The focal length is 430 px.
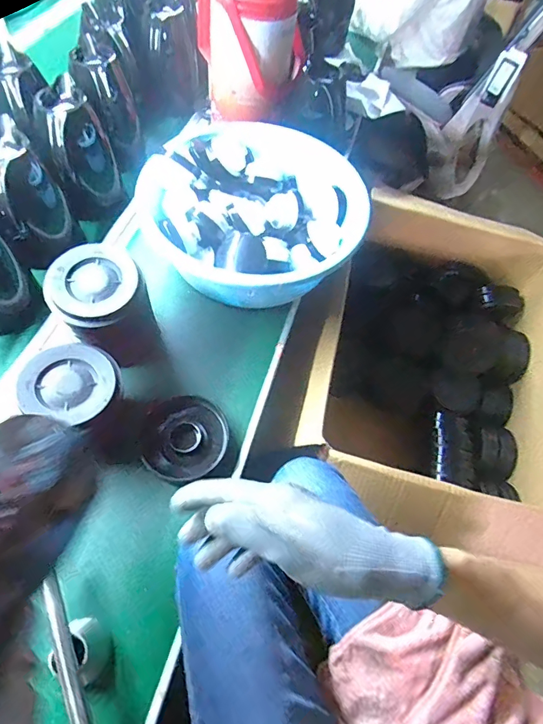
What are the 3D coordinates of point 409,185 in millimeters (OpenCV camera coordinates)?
(457, -592, 1404)

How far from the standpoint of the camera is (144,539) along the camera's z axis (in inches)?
22.17

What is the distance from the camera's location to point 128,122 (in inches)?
31.74

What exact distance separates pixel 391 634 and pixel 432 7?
135.1 cm

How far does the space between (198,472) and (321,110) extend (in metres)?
0.67

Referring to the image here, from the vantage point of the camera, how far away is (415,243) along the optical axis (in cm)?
104.3

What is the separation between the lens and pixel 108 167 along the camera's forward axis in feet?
2.46

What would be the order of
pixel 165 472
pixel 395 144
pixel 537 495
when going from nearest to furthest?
pixel 165 472, pixel 537 495, pixel 395 144

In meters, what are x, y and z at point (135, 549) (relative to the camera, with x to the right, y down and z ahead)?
(-0.173, 0.236, 0.556)

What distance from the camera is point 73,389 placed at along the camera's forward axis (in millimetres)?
512

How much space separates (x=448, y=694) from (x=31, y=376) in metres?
0.54

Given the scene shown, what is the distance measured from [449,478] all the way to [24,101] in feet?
3.46

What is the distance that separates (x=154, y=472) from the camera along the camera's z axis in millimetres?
581

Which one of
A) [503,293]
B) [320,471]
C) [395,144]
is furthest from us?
[395,144]

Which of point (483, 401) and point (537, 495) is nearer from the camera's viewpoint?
point (537, 495)

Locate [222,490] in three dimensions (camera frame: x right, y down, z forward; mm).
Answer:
(-38, 97, 335)

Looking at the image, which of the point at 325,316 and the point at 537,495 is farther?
the point at 537,495

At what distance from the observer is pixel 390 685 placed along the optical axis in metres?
0.43

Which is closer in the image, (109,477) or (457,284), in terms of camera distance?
(109,477)

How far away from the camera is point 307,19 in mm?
851

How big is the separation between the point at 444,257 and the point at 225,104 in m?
0.62

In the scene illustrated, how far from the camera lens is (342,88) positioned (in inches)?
28.74
